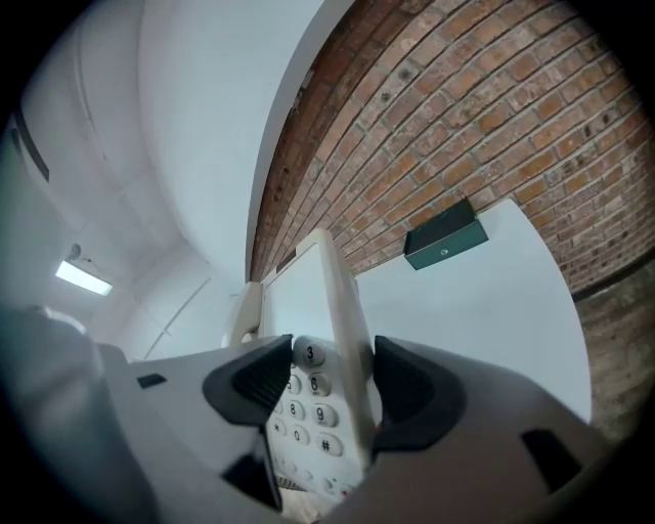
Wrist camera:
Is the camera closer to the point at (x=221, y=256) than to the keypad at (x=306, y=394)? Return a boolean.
False
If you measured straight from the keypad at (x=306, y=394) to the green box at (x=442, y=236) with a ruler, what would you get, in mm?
466
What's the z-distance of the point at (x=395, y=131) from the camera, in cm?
35.0
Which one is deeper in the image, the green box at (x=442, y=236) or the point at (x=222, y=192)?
point at (x=222, y=192)
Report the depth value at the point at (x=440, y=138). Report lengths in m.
0.303
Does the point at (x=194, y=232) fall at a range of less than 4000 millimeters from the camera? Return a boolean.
True
